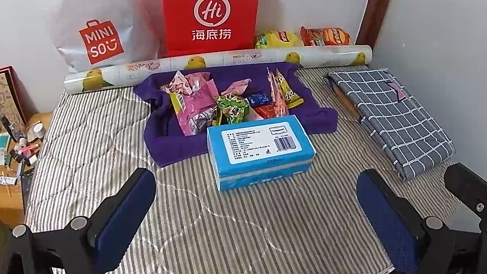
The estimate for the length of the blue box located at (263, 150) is 16.1 cm.
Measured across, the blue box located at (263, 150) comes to 9.8 cm.
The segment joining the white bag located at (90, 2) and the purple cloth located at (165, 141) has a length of 32.9 cm.
